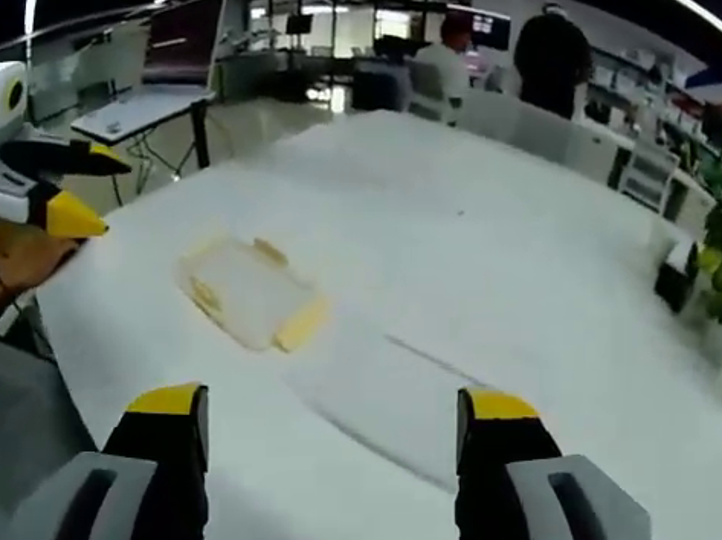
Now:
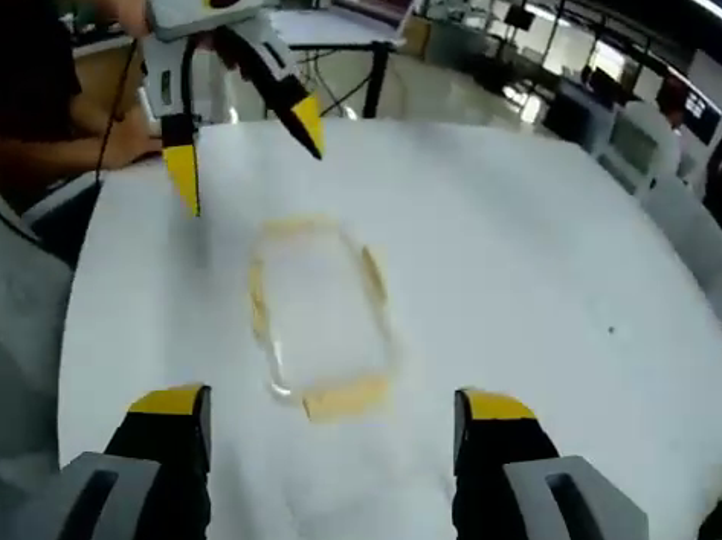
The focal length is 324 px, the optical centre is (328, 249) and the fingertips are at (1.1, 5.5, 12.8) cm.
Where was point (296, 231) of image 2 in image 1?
[208, 253]
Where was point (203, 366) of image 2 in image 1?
[190, 370]
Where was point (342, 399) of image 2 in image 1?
[297, 329]
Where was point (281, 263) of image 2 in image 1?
[211, 270]
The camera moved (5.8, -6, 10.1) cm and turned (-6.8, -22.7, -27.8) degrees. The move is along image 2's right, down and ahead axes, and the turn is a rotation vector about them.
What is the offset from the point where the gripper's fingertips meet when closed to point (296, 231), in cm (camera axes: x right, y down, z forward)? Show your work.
In image 1: (208, 253)
Lens distortion: too large to triangulate
Depth ≈ 33.1 cm
Right of the camera = (x - centre x) * depth / focal length = (296 - 328) * 33.1 / 324 = -3.3 cm
Down from the camera = (y - centre y) * depth / focal length = (231 - 249) * 33.1 / 324 = -1.8 cm
From the fingertips = (right, down, depth) - fingertips = (-3.3, -1.8, 33.1) - (1.1, 5.5, 12.8) = (-4.4, -7.3, 20.3) cm
Between the fingers? no
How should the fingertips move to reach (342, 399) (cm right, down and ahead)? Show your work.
In image 1: (297, 329)
Lens distortion: too large to triangulate
Depth ≈ 21.7 cm
Right of the camera ≈ 1.0 cm
Down from the camera ≈ 11.0 cm
From the fingertips = (right, down, depth) - fingertips = (1.0, 11.0, 21.7) - (1.1, 5.5, 12.8) = (-0.1, 5.5, 8.9) cm
Between the fingers? no
